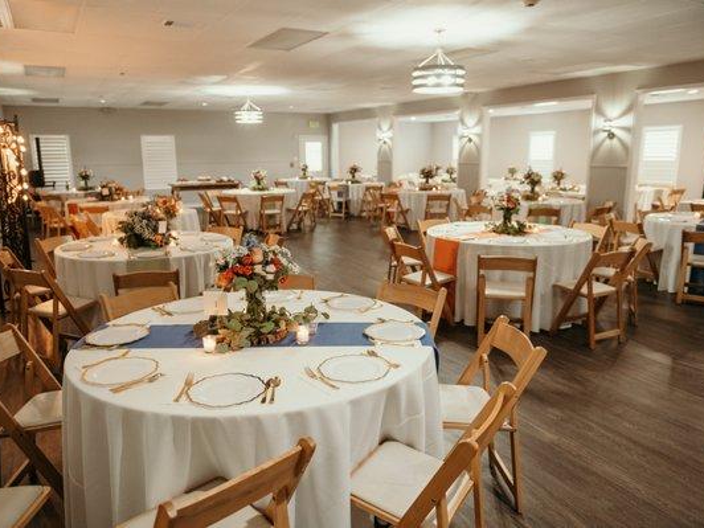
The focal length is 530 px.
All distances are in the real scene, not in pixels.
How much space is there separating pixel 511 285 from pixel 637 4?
255 centimetres

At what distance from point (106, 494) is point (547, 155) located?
15606mm

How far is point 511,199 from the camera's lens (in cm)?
506

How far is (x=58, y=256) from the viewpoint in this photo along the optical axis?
419 cm

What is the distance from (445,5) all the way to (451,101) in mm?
8141

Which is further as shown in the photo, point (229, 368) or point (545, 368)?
point (545, 368)

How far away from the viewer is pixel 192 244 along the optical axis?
4.74 metres

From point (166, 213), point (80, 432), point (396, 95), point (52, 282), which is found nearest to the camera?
point (80, 432)

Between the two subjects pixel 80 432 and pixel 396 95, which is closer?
pixel 80 432

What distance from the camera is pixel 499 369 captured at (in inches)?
153

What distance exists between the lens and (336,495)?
5.83 ft

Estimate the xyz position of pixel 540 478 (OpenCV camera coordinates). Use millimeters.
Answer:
(919, 1046, 2602)

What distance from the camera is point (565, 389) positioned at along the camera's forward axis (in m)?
3.55

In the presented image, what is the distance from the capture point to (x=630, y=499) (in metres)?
2.46

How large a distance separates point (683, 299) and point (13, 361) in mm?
6209

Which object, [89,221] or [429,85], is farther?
[89,221]

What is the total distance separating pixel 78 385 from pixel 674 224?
6.09m

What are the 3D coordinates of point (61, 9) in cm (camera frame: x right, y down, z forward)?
(-243, -212, 433)

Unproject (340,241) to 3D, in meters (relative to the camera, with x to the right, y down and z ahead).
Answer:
(-0.20, -0.40, 9.33)

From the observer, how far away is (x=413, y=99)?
13178mm

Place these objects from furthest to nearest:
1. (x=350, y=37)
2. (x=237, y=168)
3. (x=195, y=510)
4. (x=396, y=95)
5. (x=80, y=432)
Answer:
(x=237, y=168)
(x=396, y=95)
(x=350, y=37)
(x=80, y=432)
(x=195, y=510)

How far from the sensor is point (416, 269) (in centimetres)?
546

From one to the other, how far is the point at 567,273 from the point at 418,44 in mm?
3039
